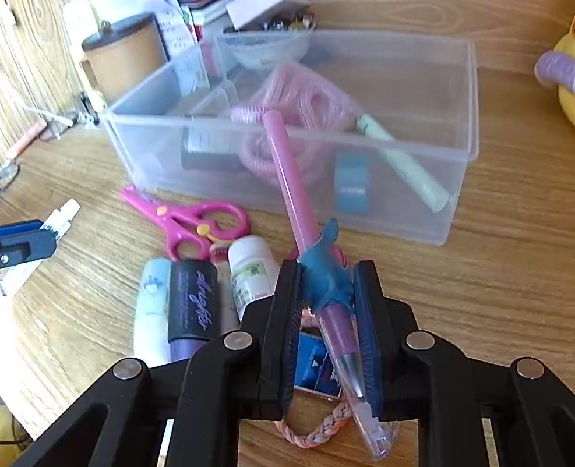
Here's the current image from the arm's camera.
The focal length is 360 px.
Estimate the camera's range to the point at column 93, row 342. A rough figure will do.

205 mm

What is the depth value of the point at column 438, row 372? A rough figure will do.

65 mm

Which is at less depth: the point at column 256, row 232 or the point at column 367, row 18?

the point at column 256, row 232

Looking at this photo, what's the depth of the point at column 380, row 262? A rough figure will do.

209 mm

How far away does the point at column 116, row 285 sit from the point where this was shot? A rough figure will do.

234 mm

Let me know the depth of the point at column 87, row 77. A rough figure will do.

385 mm

